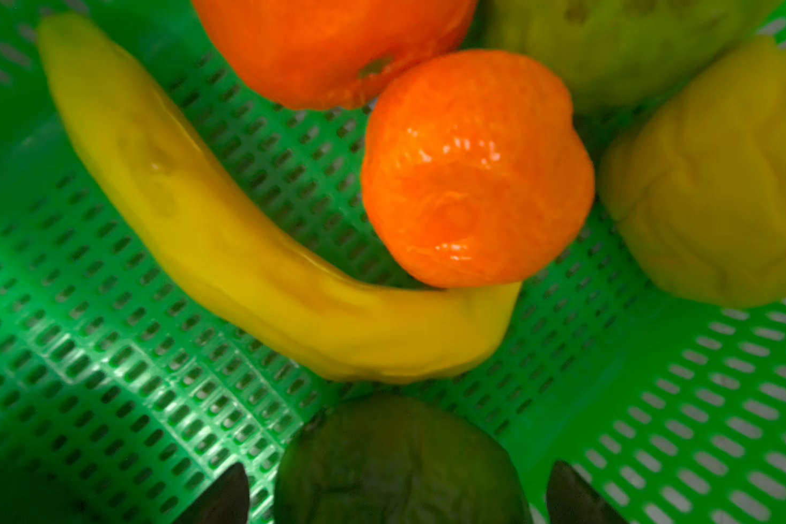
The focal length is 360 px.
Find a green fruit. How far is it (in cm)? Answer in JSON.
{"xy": [405, 522], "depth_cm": 8.5}
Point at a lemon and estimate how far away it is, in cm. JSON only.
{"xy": [763, 186], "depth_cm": 8.5}
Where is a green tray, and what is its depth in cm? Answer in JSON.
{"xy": [741, 425], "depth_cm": 10.8}
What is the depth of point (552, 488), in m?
0.091
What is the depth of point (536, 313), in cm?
13.6
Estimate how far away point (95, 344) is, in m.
0.119
